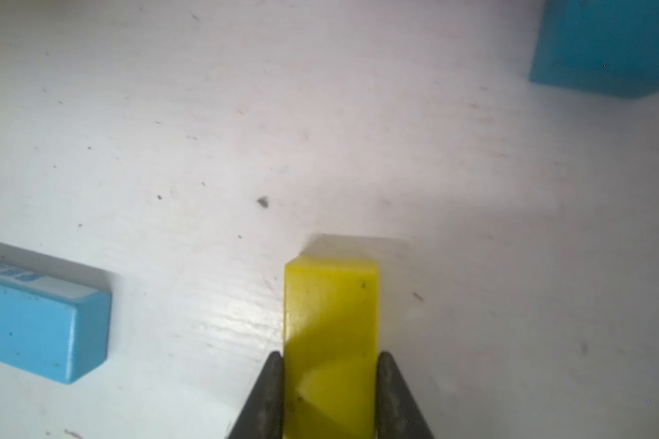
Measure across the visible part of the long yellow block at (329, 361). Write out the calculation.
Real size ≈ 2.6 cm
Edges: (285, 361), (376, 362)
Size in pixels = √((376 - 285)² + (362 - 361)²) = 91 px
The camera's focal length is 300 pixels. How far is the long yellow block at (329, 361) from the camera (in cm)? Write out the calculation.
Depth = focal length × real size / size in pixels = 300 × 2.6 / 91 = 8.6 cm
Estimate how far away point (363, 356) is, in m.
0.083
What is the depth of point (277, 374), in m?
0.083
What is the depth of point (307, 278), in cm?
8.4
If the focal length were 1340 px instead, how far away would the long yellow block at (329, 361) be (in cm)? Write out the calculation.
Depth = focal length × real size / size in pixels = 1340 × 2.6 / 91 = 38.3 cm
